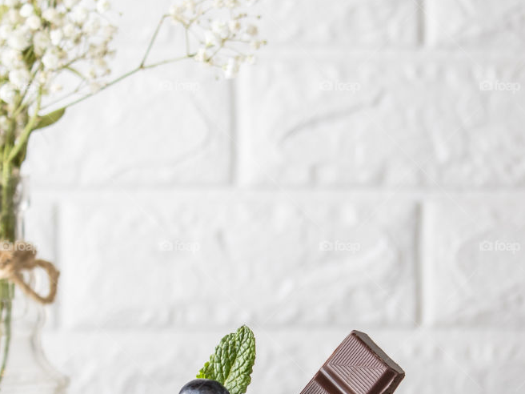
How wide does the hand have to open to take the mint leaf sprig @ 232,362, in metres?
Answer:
0.015
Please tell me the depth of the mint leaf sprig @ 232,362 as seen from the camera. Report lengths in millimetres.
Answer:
592
